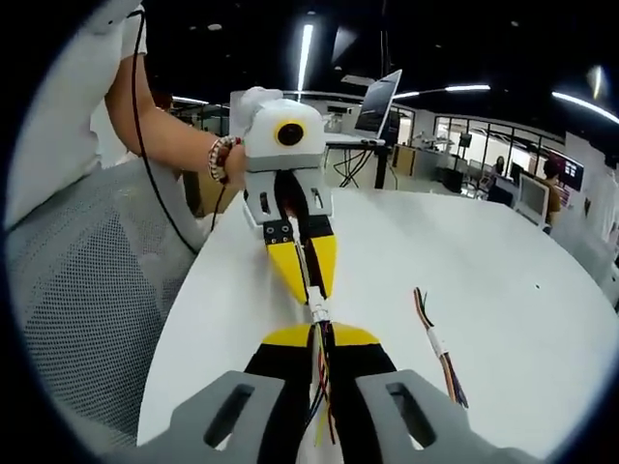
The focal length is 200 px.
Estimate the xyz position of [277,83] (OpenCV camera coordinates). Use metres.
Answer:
(-1.165, -4.424, 4.650)

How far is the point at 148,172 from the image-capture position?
20.9 cm

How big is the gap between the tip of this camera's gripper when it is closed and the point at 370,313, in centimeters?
9.2

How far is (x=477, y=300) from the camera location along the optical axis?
20.8cm

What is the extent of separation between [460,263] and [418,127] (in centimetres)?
654.4

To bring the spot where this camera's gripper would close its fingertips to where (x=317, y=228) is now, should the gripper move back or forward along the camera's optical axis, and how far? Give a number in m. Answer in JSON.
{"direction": "forward", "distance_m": 0.039}

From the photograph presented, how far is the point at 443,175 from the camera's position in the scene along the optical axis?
4176mm

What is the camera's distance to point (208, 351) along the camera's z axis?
146 mm

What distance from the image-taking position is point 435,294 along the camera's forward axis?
0.736ft

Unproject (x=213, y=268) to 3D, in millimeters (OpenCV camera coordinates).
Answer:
(-141, 44, 250)

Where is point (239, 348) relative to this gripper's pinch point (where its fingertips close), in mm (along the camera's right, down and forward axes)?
(-82, 47, 28)

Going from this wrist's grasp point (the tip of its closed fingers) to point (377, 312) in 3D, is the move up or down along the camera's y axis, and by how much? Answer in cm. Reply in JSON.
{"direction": "down", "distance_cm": 2.8}

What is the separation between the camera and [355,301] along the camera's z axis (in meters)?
0.218

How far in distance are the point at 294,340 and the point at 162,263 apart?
23.7cm

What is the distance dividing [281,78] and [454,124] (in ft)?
16.886

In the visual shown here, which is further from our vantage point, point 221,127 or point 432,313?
point 221,127

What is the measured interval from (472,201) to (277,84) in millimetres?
6176

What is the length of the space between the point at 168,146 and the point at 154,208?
0.320 feet

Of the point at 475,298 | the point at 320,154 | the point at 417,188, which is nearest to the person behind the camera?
the point at 320,154

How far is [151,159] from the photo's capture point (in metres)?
0.224

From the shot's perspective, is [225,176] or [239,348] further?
[225,176]

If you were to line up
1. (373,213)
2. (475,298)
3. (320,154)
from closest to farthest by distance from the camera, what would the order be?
1. (320,154)
2. (475,298)
3. (373,213)

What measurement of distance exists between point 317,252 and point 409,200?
1.613 feet

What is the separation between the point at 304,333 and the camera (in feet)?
0.331

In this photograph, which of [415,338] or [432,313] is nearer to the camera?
[415,338]

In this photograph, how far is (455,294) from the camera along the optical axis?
22.2 cm

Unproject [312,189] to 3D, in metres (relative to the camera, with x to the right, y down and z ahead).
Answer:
(-0.004, -0.044, 0.191)
